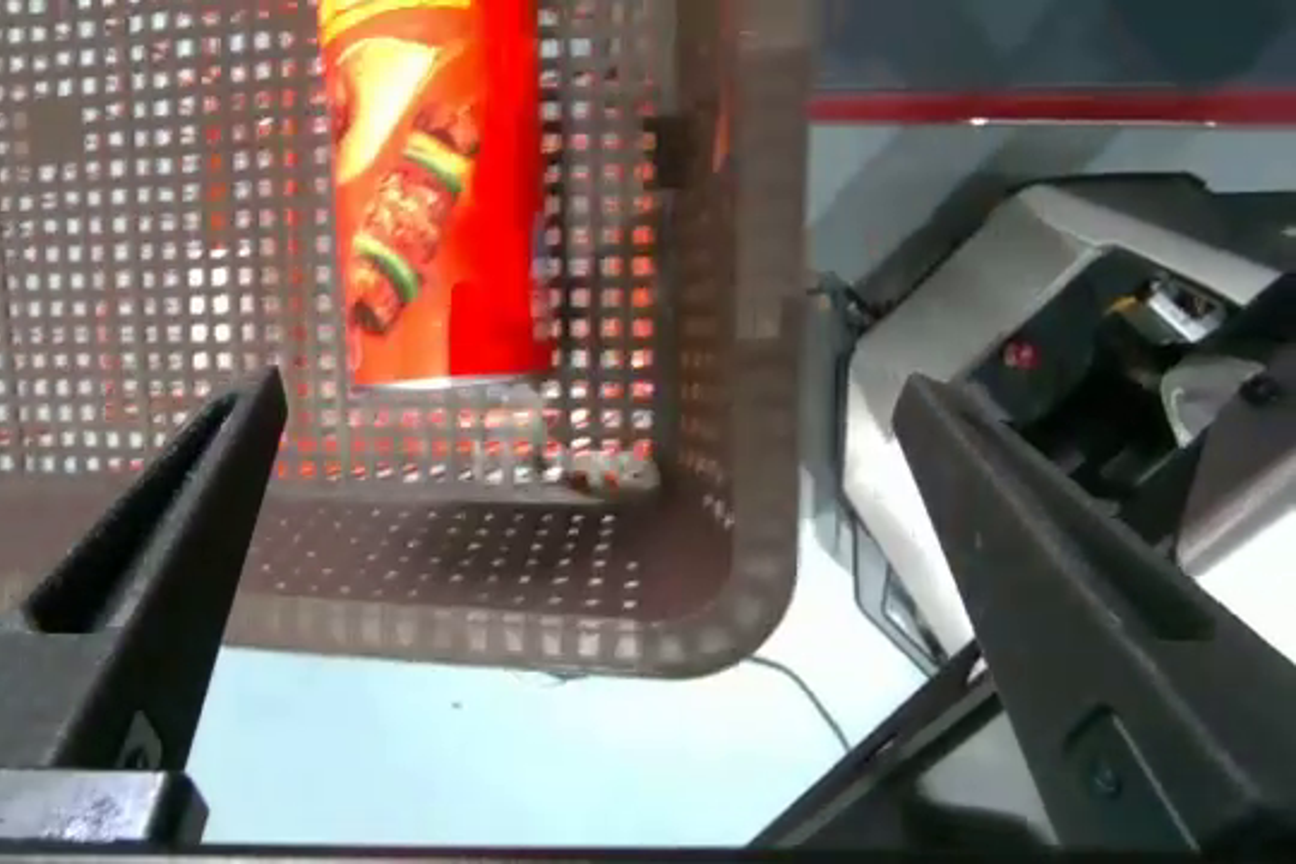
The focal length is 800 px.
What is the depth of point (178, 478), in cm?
10.4
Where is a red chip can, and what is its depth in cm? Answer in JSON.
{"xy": [428, 58], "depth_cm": 22.4}
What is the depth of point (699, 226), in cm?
24.2
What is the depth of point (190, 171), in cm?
30.9
